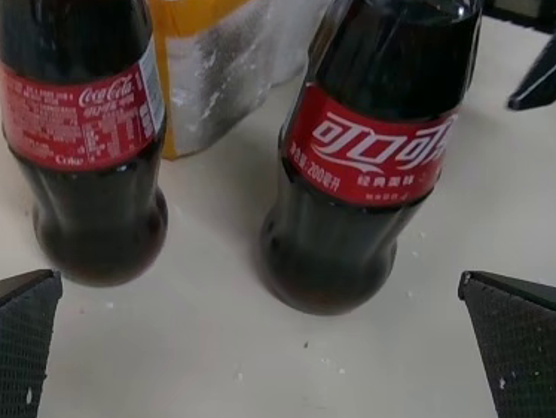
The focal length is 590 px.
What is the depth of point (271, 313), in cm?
24.2
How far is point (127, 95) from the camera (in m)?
0.168
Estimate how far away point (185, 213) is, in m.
0.266
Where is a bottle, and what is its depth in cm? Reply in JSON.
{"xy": [70, 20], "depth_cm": 14.8}
